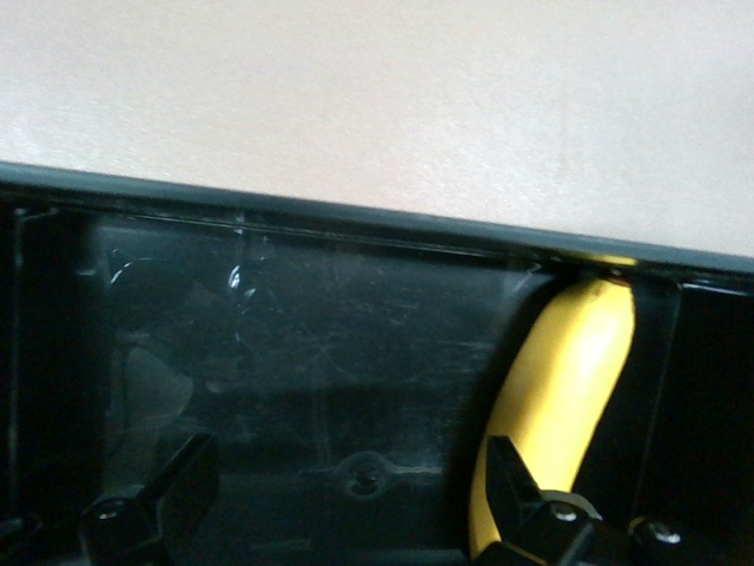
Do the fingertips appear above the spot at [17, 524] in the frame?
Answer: Yes.
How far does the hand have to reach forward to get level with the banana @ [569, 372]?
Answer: About 25 mm along the axis.
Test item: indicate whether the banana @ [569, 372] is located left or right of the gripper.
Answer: The answer is right.
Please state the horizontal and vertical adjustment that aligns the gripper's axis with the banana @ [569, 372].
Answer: The gripper should go 88 mm to the right and 26 mm up.
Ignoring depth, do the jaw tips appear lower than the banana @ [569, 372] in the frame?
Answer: Yes.
